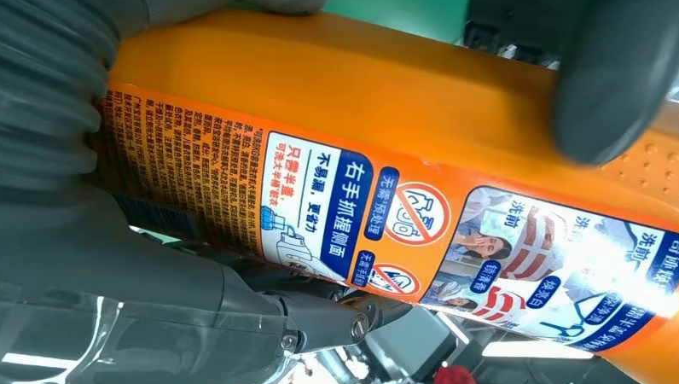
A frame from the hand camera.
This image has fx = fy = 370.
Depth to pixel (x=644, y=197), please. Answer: 7.9 cm
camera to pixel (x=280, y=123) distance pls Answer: 8.5 cm
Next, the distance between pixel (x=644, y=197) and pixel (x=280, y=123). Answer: 8.2 cm
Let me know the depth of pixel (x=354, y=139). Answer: 8.3 cm
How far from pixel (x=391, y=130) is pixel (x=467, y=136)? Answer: 1.7 cm
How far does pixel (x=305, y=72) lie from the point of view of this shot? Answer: 8.6 cm
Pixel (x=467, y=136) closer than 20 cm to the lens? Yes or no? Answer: Yes
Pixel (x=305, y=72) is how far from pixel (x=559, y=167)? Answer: 6.1 cm
